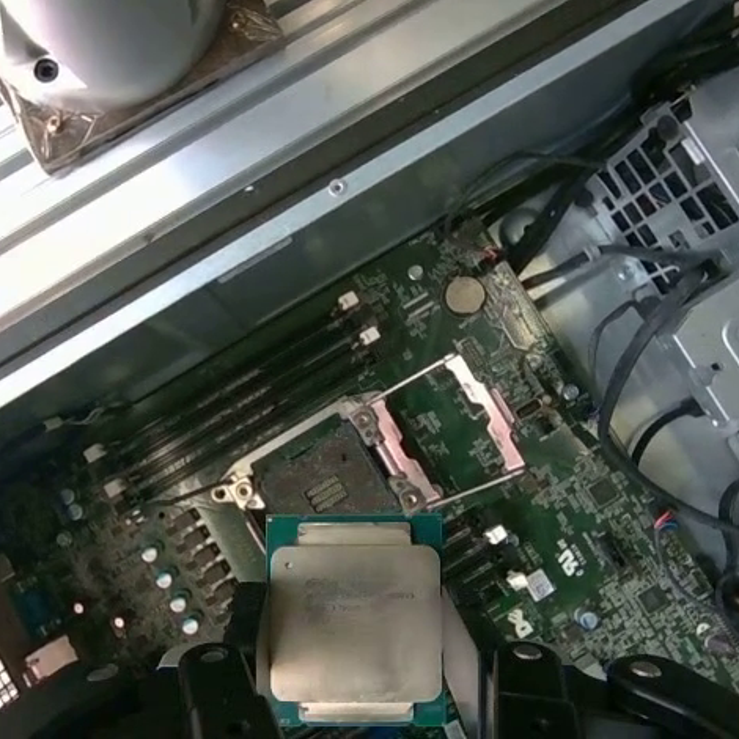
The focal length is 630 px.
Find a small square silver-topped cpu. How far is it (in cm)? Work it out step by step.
Position in the image: (356, 609)
Edge pixels: (352, 538), (357, 704)
Size in the image = √((357 − 352)² + (704 − 538)²) = 166 px
True size ≈ 4.0 cm
Depth = focal length × true size ÷ size in the image = 630 × 4.0 ÷ 166 = 15.2 cm
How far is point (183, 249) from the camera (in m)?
0.177
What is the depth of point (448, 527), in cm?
31.1
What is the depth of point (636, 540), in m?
0.315
